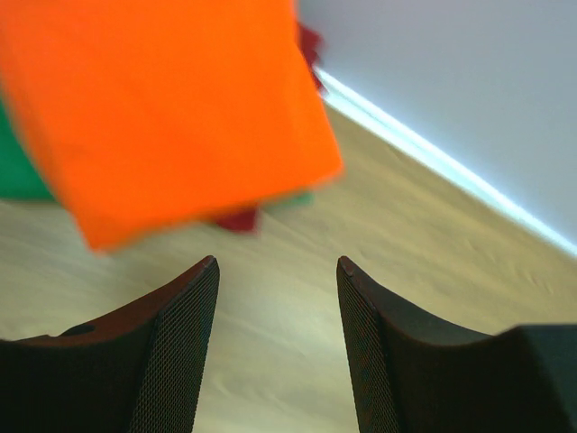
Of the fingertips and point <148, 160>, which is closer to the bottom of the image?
The fingertips are closer to the bottom edge than point <148, 160>.
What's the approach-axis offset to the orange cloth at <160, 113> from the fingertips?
13.2 centimeters ahead.
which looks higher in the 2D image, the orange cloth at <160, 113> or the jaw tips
The orange cloth at <160, 113> is higher in the 2D image.
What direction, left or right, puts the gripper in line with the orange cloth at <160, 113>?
Easy: left.
